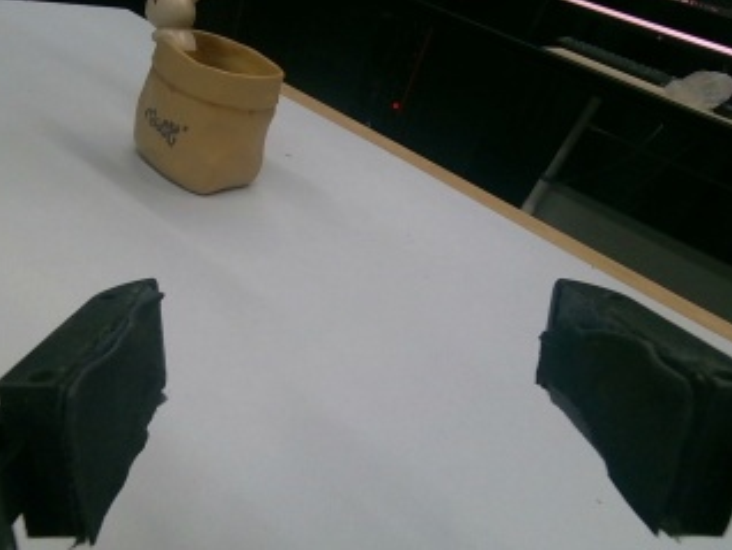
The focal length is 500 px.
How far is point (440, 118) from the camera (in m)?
1.788
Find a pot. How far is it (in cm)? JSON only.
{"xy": [206, 107], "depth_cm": 27.7}
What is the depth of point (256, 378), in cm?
20.5
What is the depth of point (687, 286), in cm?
150.2
